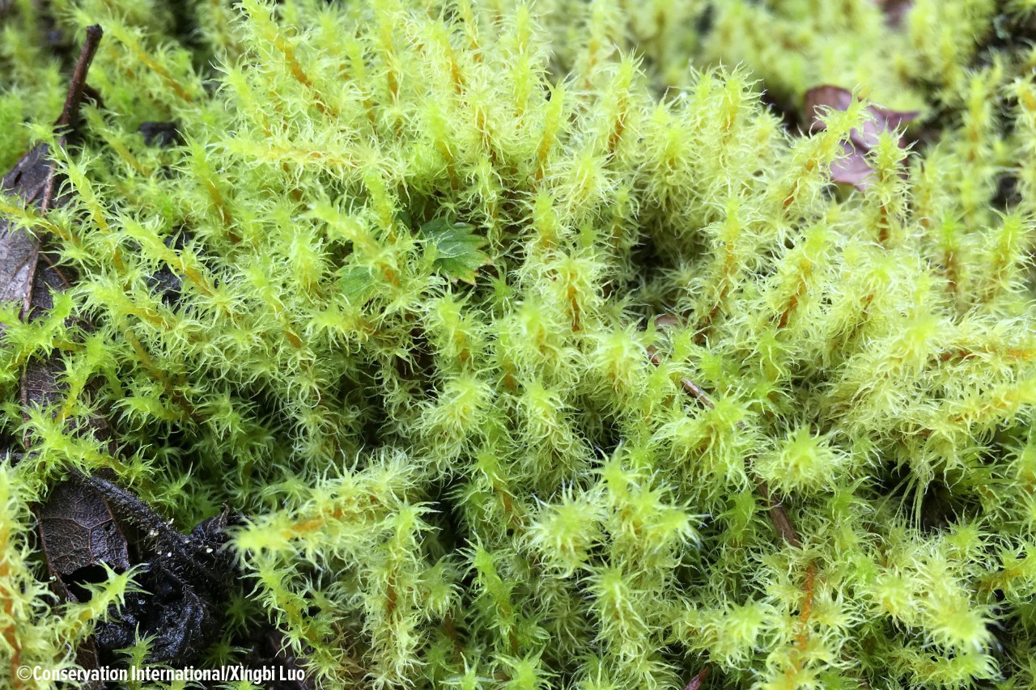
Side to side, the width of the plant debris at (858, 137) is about 21mm.
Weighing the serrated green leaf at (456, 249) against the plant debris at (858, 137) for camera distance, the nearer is the serrated green leaf.
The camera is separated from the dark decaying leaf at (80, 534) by 145mm.
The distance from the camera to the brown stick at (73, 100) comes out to 173mm.
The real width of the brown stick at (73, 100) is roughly 3mm.
